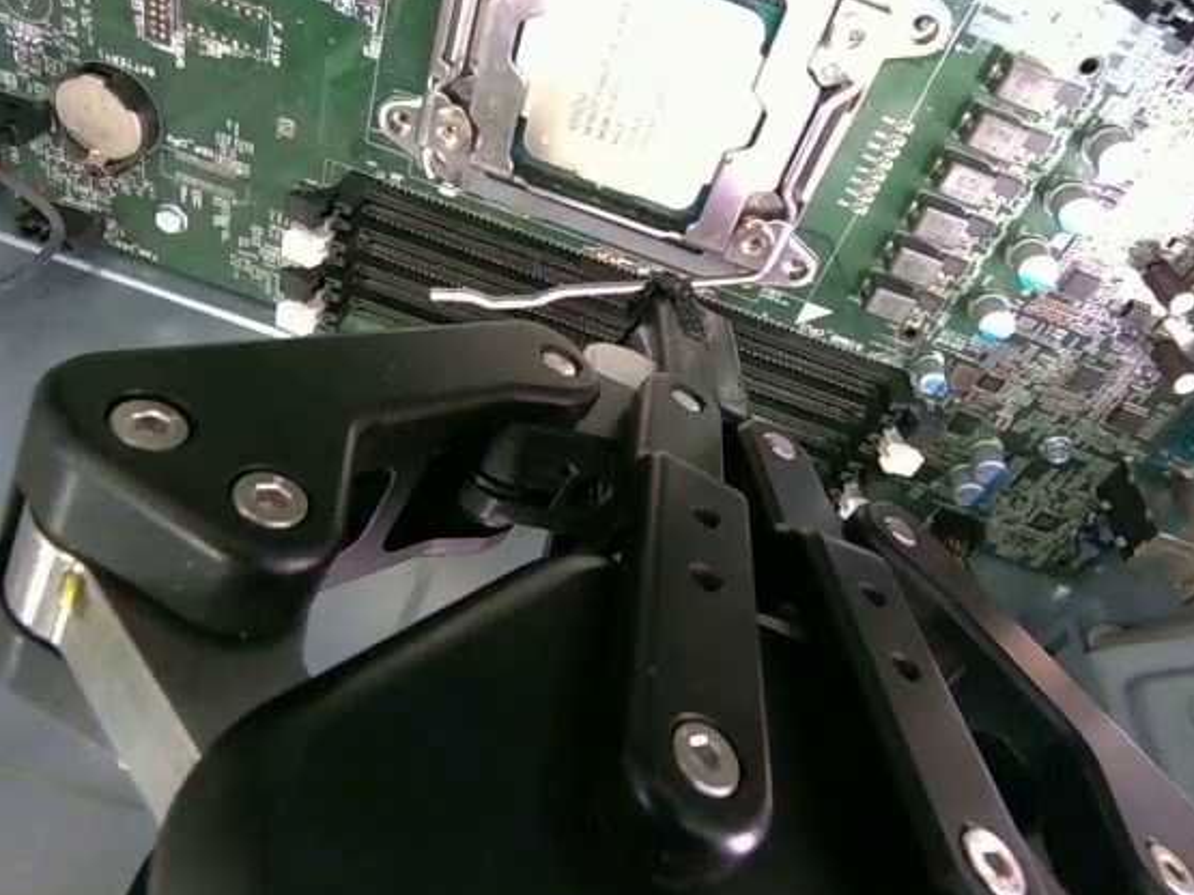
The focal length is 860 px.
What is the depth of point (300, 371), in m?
0.089
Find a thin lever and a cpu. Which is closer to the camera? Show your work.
Thin lever: pixel (513, 300), depth ≈ 20.8 cm
Cpu: pixel (633, 69), depth ≈ 16.7 cm
Depths: 16.7 < 20.8
Closer to the camera: cpu
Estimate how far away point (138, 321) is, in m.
0.211
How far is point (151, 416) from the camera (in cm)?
7.5
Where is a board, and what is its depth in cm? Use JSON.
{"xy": [209, 16], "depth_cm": 18.1}
